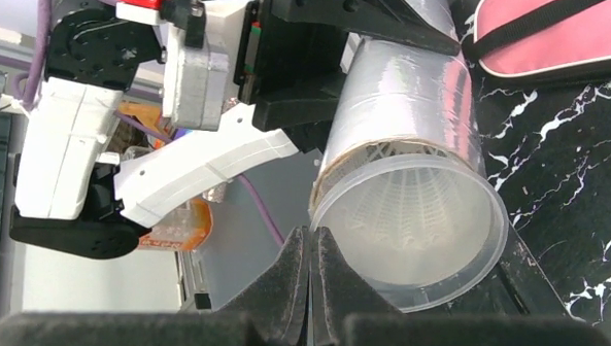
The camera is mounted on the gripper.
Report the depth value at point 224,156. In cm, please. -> 44.6 cm.
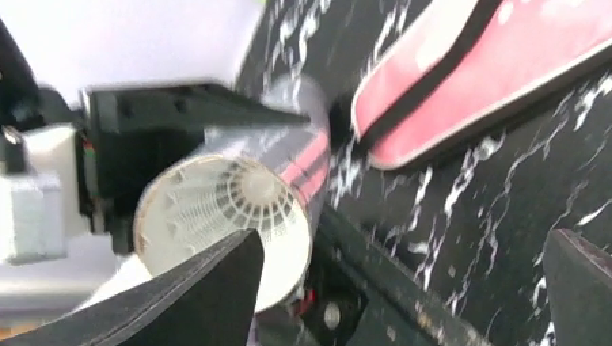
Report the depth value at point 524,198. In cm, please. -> 42.0 cm.
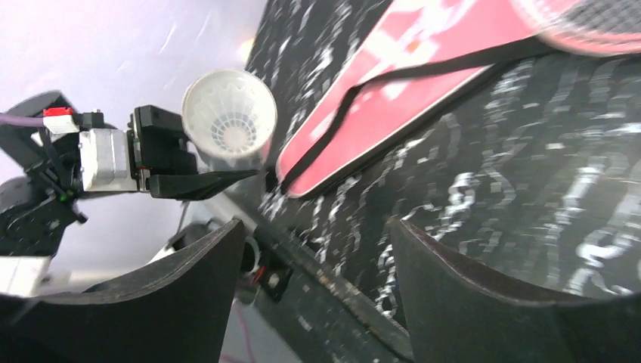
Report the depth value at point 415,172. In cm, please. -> 40.9 cm.
